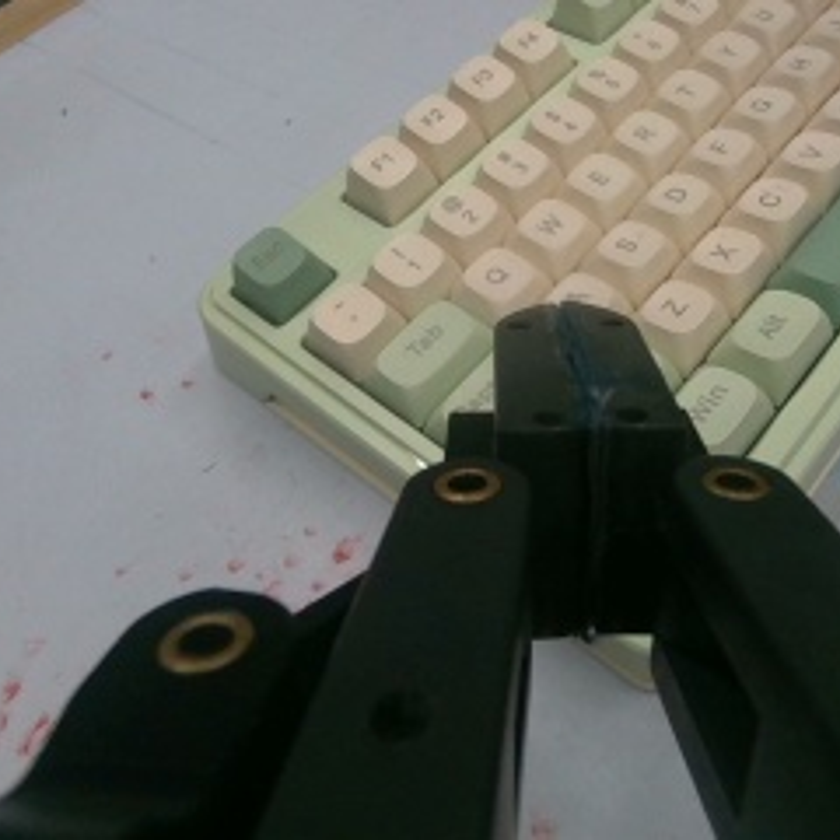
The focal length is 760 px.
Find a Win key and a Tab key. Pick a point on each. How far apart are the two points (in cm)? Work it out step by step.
Win key: pixel (726, 407), depth: about 14.6 cm
Tab key: pixel (425, 344), depth: about 16.2 cm
Gap in the image plane: about 6.1 cm
Depth gap = 16.2 - 14.6 = 1.6 cm
Distance = sqrt(gap in the image plane^2 + depth gap^2) = sqrt(6.1^2 + 1.6^2) = 6.3 cm
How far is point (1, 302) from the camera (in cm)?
24.4
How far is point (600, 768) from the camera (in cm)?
14.1
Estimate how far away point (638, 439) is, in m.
0.09
